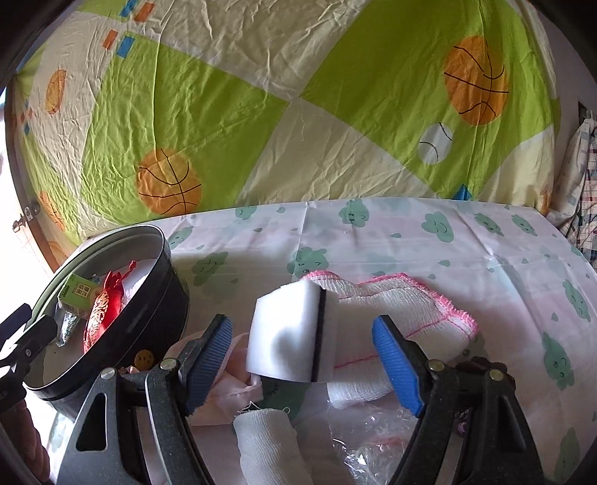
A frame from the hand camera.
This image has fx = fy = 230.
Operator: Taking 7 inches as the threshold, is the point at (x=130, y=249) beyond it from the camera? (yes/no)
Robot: Yes
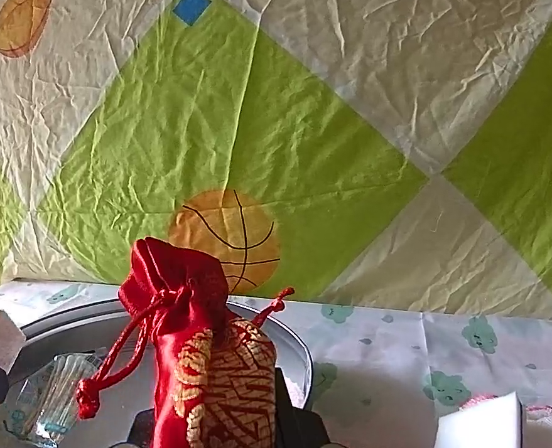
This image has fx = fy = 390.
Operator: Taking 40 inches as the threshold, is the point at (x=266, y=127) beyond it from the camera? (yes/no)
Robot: No
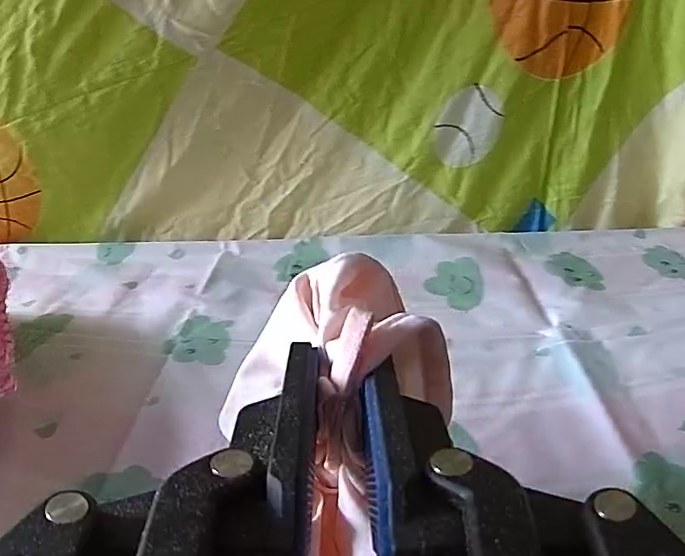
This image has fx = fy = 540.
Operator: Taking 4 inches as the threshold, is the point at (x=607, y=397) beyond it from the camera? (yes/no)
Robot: Yes
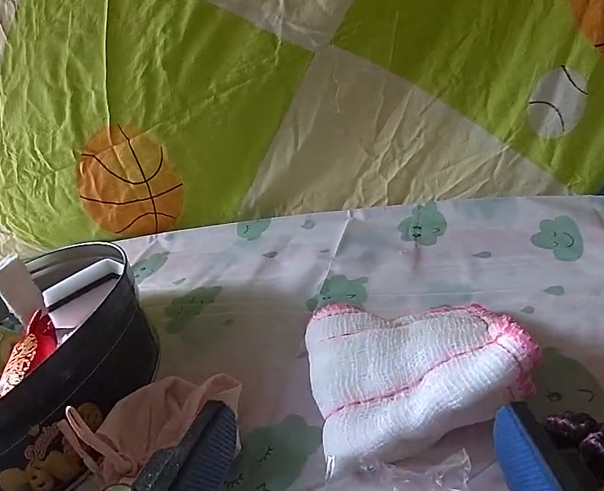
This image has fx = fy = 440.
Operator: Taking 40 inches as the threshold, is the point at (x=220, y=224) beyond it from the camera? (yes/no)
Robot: No
